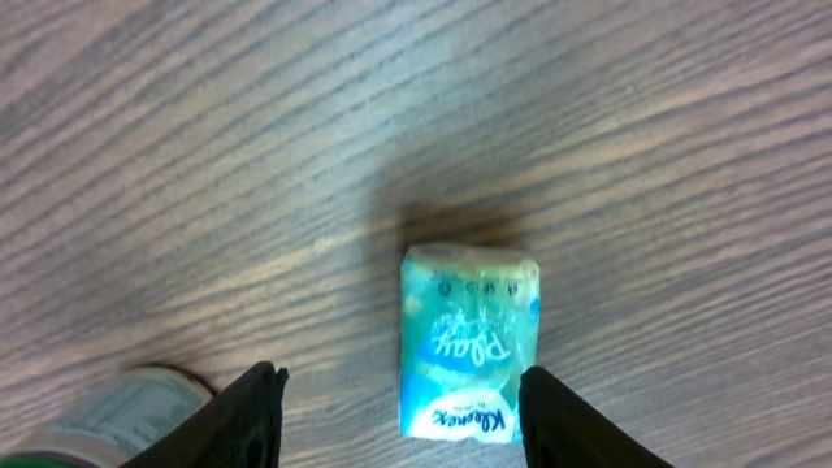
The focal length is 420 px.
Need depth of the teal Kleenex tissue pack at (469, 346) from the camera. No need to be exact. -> 14cm, roughly.
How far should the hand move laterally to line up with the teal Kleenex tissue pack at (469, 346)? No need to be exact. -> Approximately 2cm right.
